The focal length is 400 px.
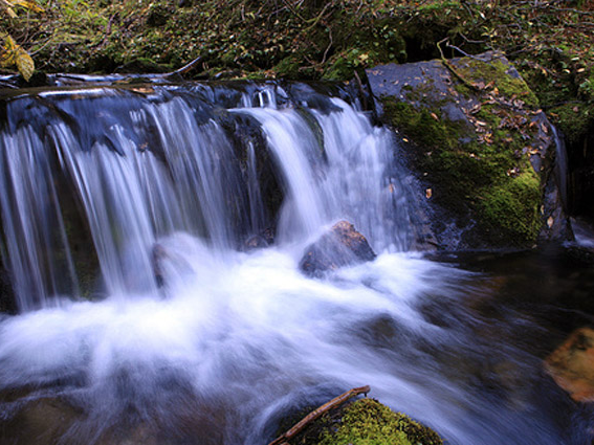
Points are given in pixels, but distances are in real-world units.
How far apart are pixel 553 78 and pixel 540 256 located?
12.8ft

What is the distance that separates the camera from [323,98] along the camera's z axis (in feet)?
20.3

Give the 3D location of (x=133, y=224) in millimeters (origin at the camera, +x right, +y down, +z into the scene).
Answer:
(-1758, 23, 4302)

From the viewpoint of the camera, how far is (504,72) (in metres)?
6.27

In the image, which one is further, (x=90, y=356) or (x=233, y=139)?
(x=233, y=139)

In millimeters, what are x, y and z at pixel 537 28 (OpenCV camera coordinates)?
(5009, -4029, 8348)

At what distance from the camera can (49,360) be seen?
3.12 m

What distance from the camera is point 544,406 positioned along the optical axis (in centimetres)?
250

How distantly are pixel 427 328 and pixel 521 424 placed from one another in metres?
1.21

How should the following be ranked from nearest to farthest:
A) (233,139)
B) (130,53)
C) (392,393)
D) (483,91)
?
(392,393), (233,139), (483,91), (130,53)

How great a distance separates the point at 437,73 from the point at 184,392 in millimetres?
5726

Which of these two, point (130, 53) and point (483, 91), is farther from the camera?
point (130, 53)

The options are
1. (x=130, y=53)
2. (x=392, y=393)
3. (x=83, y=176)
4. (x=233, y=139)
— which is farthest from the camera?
(x=130, y=53)

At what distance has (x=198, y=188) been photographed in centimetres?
471

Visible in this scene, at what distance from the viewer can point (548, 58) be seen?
23.8 feet

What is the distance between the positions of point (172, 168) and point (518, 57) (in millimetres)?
6810

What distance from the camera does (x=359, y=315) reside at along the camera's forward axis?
3.79 meters

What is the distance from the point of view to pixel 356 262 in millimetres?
4722

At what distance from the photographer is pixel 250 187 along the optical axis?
5.02m

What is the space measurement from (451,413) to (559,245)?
12.0ft

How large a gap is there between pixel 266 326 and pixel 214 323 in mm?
486

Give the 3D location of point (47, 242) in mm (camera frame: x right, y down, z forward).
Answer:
(-2400, 192, 3846)

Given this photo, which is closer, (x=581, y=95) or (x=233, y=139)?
(x=233, y=139)
